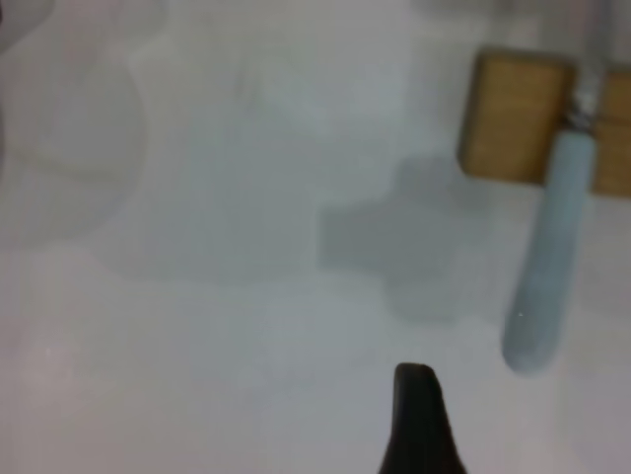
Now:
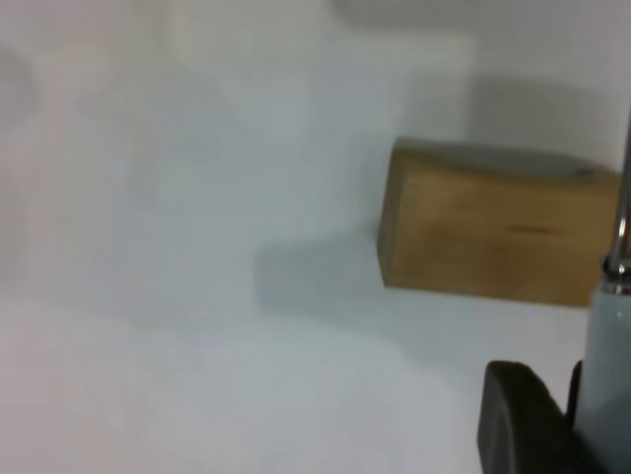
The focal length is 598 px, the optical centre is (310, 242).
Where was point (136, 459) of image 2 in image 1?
[228, 363]
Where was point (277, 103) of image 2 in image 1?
[359, 22]
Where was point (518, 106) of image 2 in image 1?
[589, 16]
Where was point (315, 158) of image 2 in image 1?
[394, 74]
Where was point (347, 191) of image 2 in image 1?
[423, 105]
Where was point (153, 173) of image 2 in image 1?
[246, 93]
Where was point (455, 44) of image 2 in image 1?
out of view
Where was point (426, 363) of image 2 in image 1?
[497, 275]
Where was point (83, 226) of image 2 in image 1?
[185, 144]
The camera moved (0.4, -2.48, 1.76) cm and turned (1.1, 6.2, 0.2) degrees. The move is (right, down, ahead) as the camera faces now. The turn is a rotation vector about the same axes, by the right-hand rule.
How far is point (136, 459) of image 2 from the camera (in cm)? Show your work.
Same point in image 1: (228, 363)
Lens distortion: small
Corrected for the turn = (228, 363) rotated by (-1.1, -6.2, -0.2) degrees = (161, 378)
Parallax in y = 378 - 459 = -81 px
Pixels from centre = 378 - 242 = 136 px
Depth = (focal length * move down - pixels from centre * move ahead) / parallax = (598 * (-2.48) - 136 * 1.76) / (-81) = (-1483.04 - 239.36) / (-81) = -1722.4 / (-81) = 21.3 cm
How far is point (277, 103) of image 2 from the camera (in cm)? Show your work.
Same point in image 1: (359, 22)
Lens distortion: small
Corrected for the turn = (359, 22) rotated by (-1.1, -6.2, -0.2) degrees = (293, 36)
Parallax in y = 36 - 103 = -67 px
Pixels from centre = 36 - 242 = -206 px
Depth = (focal length * move down - pixels from centre * move ahead) / parallax = (598 * (-2.48) - (-206) * 1.76) / (-67) = (-1483.04 - (-362.56)) / (-67) = -1120.48 / (-67) = 16.7 cm
